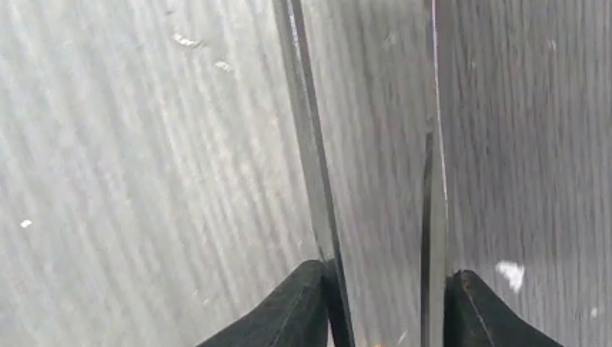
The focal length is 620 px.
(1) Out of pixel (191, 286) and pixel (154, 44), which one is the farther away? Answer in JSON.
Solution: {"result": "pixel (191, 286)"}
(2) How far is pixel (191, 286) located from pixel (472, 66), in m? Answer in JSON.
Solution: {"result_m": 0.101}
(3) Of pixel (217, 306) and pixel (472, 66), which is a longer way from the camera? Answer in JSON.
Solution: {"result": "pixel (217, 306)"}
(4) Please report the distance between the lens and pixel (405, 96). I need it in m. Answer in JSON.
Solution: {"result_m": 0.152}
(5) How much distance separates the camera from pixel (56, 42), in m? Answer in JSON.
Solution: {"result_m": 0.163}
